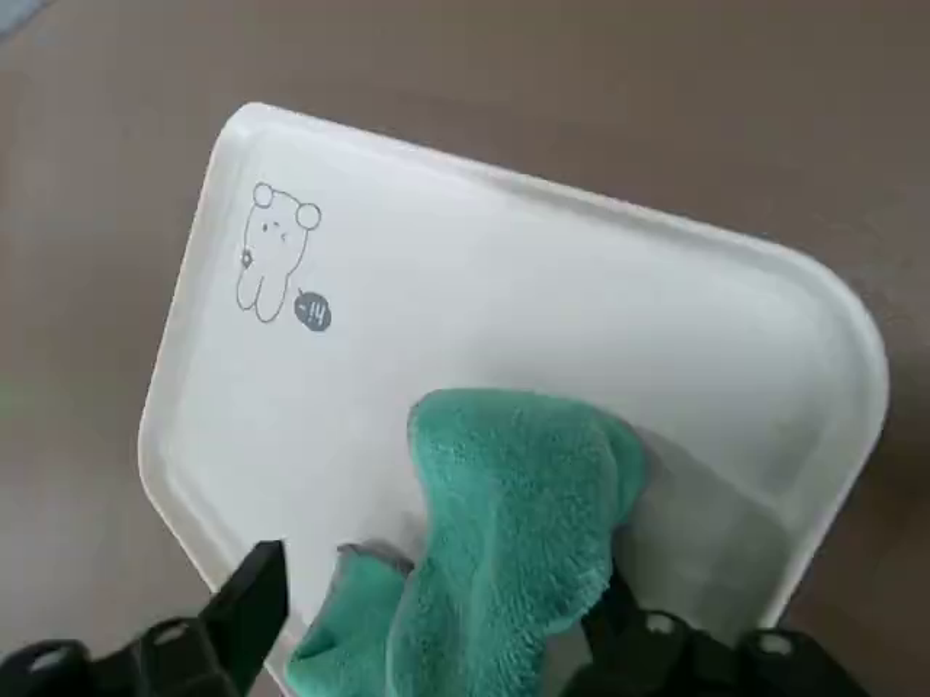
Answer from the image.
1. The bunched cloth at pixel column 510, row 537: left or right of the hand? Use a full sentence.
Relative to the end effector, the bunched cloth at pixel column 510, row 537 falls on the right.
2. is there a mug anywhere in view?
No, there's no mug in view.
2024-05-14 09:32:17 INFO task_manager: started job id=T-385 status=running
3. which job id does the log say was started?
The log says job T-385 was started.
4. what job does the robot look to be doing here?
It looks like it's handling a cloth over a tray, maybe wiping it or picking the cloth up.
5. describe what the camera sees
A fuzzy green cloth is bunched up by black gripper jaws over a white tray with a line-drawn bear and a "hi" speech bubble, on a brownish surface.
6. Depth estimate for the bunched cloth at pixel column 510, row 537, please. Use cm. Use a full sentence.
Judging by eye, the bunched cloth at pixel column 510, row 537 is 13.4 cm from the camera.
